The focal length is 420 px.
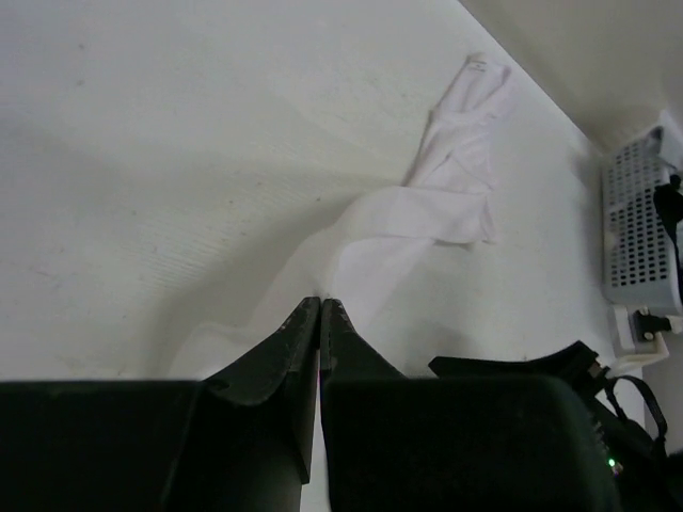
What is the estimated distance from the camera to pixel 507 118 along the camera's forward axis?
22.22 inches

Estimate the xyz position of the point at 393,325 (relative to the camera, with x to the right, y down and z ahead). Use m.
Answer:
(0.055, 0.059, 0.382)

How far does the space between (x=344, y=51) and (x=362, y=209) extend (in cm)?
15.6

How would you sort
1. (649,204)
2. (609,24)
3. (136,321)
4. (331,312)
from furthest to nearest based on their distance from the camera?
(649,204) > (609,24) > (136,321) > (331,312)

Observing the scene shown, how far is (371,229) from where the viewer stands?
382mm

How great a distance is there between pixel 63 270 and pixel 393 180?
28.8 cm

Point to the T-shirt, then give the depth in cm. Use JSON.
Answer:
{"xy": [427, 213], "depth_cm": 43.3}

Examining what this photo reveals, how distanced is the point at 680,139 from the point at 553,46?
30.2cm

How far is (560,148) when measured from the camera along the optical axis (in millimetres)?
651

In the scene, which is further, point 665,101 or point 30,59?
point 665,101

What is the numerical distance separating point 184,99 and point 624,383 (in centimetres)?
75.7

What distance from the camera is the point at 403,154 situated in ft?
1.394

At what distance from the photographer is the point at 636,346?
1.033ft

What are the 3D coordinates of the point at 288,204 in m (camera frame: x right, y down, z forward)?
(-0.036, -0.046, 0.333)

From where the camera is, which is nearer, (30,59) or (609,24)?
(30,59)

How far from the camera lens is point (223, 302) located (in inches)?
11.39

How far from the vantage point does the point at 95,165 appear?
0.254 metres

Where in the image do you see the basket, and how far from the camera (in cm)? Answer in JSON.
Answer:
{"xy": [640, 224], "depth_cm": 63.1}

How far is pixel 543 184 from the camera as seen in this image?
0.598 metres
